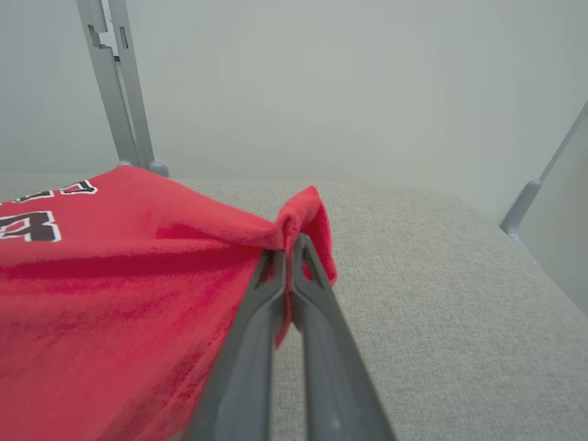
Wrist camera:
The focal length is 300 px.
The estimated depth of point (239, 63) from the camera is 21.7 in.
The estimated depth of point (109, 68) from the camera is 21.1 in.
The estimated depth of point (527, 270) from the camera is 12.4 in.
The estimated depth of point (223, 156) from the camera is 26.0 in.
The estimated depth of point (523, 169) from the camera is 29.6 in.
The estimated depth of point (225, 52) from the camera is 21.3 in.
